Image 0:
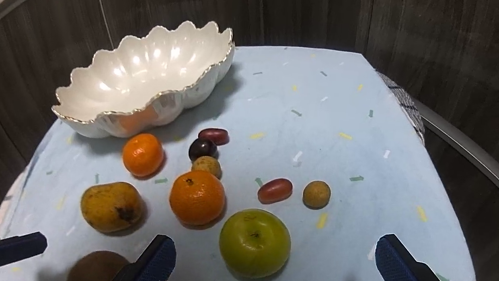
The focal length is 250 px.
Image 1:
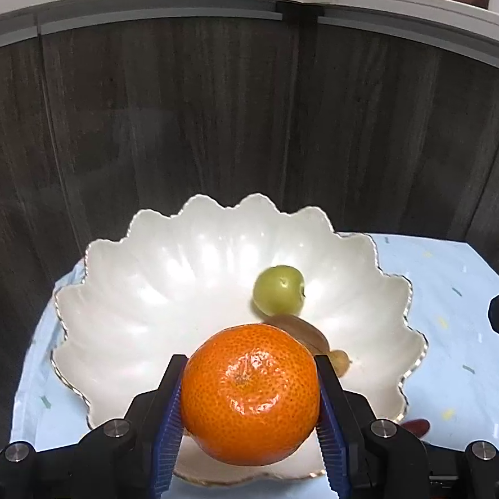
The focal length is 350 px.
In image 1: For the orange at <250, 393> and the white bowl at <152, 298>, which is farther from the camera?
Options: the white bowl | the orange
the white bowl
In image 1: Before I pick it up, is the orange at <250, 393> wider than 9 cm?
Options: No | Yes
No
